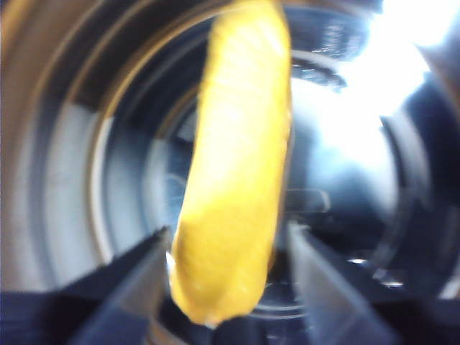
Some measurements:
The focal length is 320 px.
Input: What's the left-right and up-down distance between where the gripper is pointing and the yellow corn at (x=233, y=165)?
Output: Roughly 0.1 cm to the left and 3.0 cm up.
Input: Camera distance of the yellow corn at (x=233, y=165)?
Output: The depth is 12.4 cm.
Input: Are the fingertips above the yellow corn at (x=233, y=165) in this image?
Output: No.
